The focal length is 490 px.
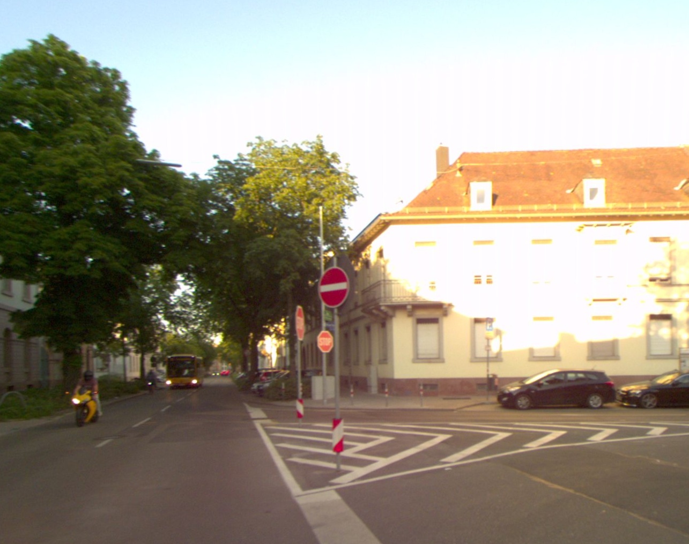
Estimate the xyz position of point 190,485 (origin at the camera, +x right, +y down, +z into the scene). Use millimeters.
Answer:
(-2197, 3084, 6917)

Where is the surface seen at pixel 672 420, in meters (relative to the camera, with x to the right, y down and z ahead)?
(10.01, 4.39, 13.17)

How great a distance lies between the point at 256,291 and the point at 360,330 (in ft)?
23.6

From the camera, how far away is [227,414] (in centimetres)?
1840

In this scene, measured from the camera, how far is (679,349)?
20.4 m

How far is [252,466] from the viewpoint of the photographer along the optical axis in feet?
26.6

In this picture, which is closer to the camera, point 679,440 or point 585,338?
point 679,440

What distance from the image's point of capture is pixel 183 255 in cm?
2414

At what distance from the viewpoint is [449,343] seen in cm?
2218

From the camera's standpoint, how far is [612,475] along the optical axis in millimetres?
6568

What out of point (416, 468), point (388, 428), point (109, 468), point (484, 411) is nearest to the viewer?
point (416, 468)

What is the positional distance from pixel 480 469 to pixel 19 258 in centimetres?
2001

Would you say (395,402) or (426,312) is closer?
(395,402)

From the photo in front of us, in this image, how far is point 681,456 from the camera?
791cm

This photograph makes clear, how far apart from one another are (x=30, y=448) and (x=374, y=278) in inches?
690

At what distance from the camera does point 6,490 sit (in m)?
7.25

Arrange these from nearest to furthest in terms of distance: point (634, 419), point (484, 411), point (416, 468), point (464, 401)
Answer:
point (416, 468)
point (634, 419)
point (484, 411)
point (464, 401)

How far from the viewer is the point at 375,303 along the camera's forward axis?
25889 mm

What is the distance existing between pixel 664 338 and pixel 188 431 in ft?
67.0

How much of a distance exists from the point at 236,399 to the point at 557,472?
24087 mm

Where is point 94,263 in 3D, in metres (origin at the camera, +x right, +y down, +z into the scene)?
(-10.82, -0.10, 23.67)

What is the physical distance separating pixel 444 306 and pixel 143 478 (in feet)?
53.6

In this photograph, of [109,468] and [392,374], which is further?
[392,374]
